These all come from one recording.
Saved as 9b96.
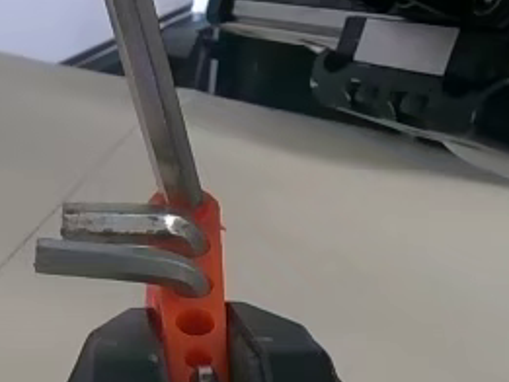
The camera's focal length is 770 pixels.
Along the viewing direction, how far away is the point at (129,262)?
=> Depth: 8.5 centimetres.
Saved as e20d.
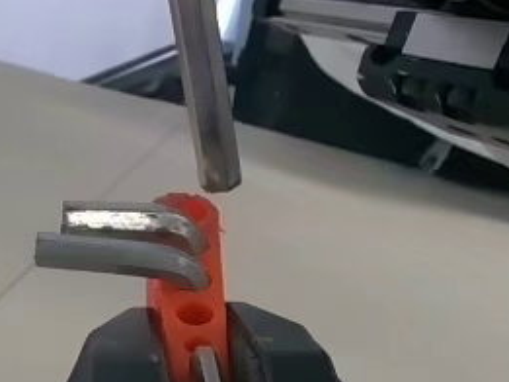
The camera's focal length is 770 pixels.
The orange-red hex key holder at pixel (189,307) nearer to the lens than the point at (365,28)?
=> Yep.
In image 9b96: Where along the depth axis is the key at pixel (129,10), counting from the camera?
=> It's 7.8 centimetres away.
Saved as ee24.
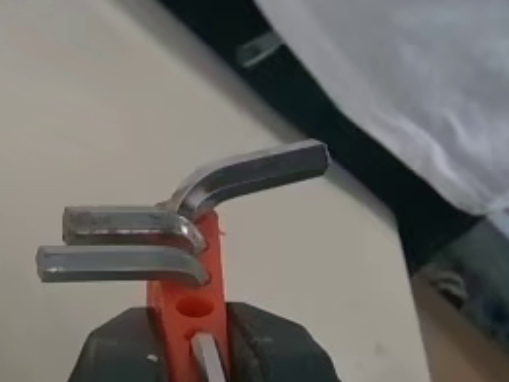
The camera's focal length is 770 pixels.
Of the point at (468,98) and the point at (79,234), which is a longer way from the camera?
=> the point at (468,98)
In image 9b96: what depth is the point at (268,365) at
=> 7.7 centimetres.
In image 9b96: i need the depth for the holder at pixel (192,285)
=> That's 8.6 centimetres.
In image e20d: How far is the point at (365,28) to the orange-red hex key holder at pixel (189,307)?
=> Around 6.5 centimetres.
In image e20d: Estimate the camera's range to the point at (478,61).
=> 12.0 centimetres or so.
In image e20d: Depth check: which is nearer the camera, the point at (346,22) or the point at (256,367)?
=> Going with the point at (256,367).
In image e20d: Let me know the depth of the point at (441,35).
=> Maybe 12.4 centimetres.
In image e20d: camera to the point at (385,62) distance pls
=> 12.8 centimetres from the camera.
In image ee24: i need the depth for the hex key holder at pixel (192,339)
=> Depth: 8.5 centimetres.
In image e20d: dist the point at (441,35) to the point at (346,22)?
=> ~1.8 centimetres
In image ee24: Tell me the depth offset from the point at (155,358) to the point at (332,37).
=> by 51.2 centimetres
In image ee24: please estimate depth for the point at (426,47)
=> The point at (426,47) sits about 58.0 centimetres away.
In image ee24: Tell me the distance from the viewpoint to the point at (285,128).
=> It's roughly 64.5 centimetres from the lens.
